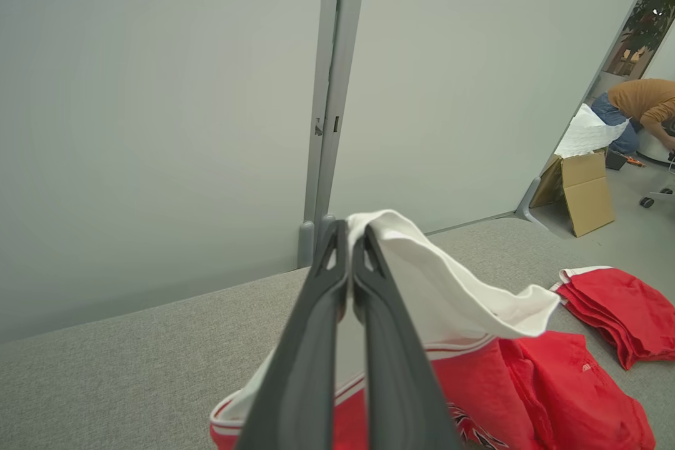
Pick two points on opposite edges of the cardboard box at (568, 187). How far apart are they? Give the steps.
Real size ≈ 27.6 cm
Edges: (564, 159), (576, 235)
Size in the image = √((576 − 564)² + (235 − 159)²) = 77 px
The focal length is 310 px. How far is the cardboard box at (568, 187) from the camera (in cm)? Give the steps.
Distance = focal length × real size ÷ size in the image = 310 × 27.6 ÷ 77 = 111.1 cm
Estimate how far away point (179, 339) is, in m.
0.301
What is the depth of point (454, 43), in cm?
54.7
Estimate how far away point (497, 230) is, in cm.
54.0
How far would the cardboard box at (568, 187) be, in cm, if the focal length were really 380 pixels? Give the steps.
Distance = focal length × real size ÷ size in the image = 380 × 27.6 ÷ 77 = 136.2 cm
